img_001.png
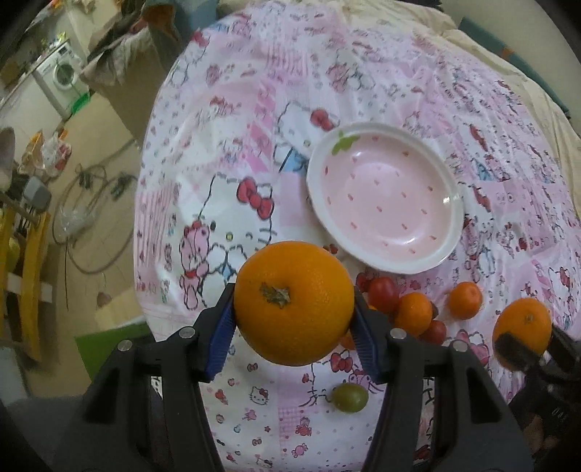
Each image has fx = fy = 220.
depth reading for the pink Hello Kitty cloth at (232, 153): 23 centimetres
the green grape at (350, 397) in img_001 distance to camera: 15 centimetres
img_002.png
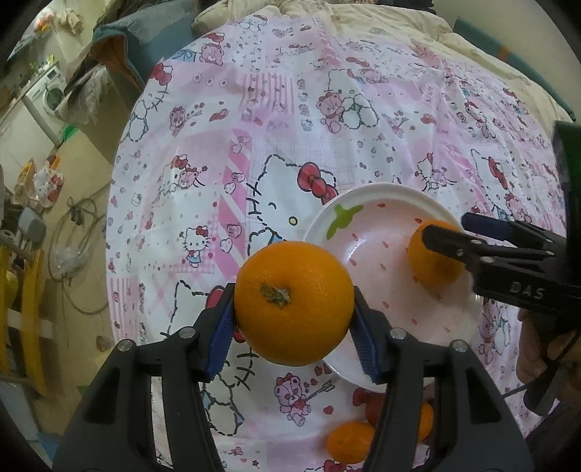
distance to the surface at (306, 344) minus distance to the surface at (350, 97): -18 centimetres
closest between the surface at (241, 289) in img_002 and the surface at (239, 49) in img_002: The surface at (241, 289) in img_002
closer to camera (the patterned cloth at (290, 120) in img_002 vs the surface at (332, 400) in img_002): The surface at (332, 400) in img_002
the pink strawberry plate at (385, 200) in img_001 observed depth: 25 centimetres
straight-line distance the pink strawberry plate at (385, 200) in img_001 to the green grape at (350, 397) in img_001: 21 centimetres
